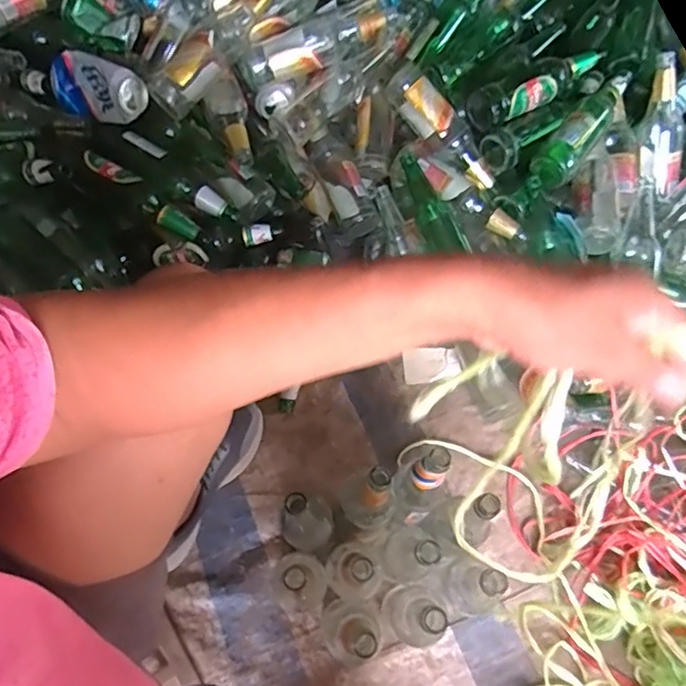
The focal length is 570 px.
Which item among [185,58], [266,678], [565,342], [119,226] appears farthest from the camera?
[119,226]

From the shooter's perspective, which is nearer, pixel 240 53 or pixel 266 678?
pixel 266 678

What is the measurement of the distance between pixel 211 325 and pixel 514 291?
16.6 cm

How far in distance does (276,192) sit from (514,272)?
73.4 cm

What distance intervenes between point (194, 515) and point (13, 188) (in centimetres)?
58.3

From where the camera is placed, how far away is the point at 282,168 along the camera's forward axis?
0.953 meters

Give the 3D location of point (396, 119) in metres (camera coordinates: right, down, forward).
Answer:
(0.095, -0.397, 1.025)

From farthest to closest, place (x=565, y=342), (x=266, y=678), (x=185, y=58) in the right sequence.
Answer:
(x=185, y=58) → (x=266, y=678) → (x=565, y=342)

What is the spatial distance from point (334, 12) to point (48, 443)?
93.6 centimetres

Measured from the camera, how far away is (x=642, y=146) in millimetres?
1020

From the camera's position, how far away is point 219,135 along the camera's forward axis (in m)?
0.968

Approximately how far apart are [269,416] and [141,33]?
647mm

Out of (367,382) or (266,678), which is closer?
(266,678)

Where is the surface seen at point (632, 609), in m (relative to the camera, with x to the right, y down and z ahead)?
(0.383, 0.353, 0.749)

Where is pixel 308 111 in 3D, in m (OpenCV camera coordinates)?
(-0.059, -0.397, 0.984)

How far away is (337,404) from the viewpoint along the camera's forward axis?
91.9 centimetres

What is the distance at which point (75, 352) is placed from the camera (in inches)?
12.09

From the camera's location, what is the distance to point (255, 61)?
942 millimetres

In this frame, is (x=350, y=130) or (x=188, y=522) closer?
(x=188, y=522)

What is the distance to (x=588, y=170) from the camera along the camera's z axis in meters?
0.948

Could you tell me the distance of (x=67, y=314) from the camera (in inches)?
12.18

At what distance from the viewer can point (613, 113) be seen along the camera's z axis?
3.111ft

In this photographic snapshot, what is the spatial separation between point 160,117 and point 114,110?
0.231 feet
